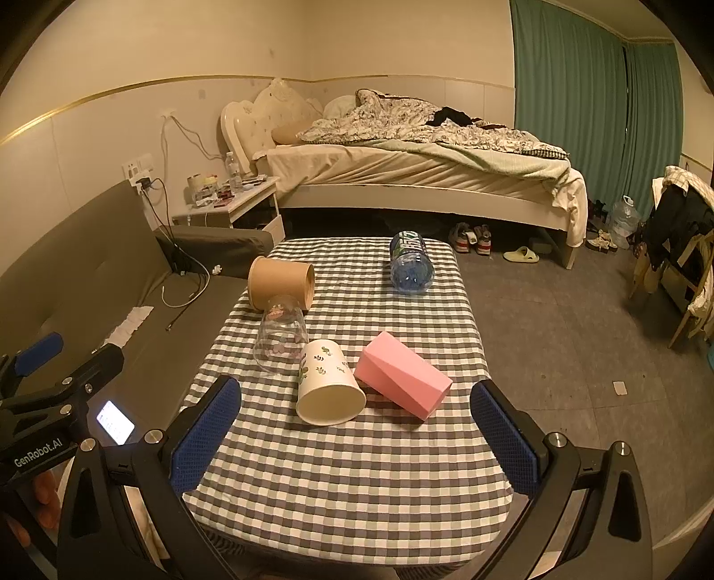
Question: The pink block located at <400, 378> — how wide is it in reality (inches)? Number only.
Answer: 2.3

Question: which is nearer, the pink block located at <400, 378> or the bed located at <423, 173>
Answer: pink block

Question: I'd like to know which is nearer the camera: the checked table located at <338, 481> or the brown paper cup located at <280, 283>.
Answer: checked table

